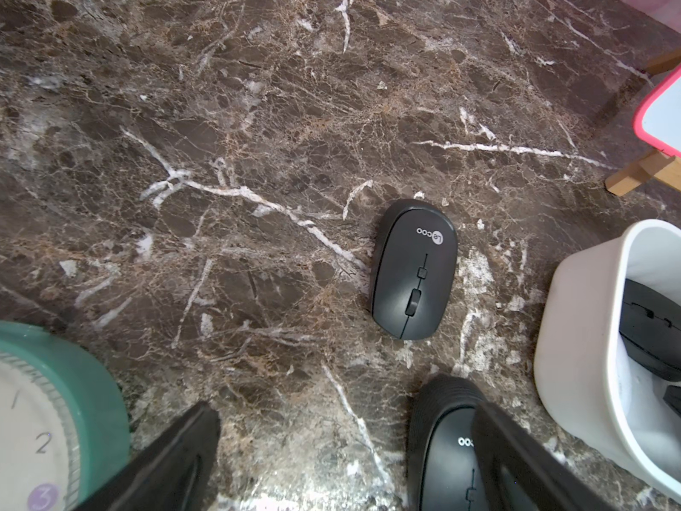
Depth of the spot at (x=679, y=351) from the viewer (centimeters)? Answer in JSON.
=> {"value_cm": 22.3}
At what distance from the camera does the teal clock at (x=12, y=399) appear (centimeters)? Answer in JSON.
=> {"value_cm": 12.6}
Between the teal clock at (x=12, y=399) and the spot at (x=589, y=59), what's the distance (centimeters)? Answer in JSON.
=> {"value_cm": 57.4}
How far back from the lens is the spot at (x=589, y=59) (centimeters)? Answer in JSON.
=> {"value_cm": 34.5}
how far away is the spot at (x=367, y=493) from the camera in this shot
(Unit: centimeters) Answer in JSON.
=> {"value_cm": 17.8}
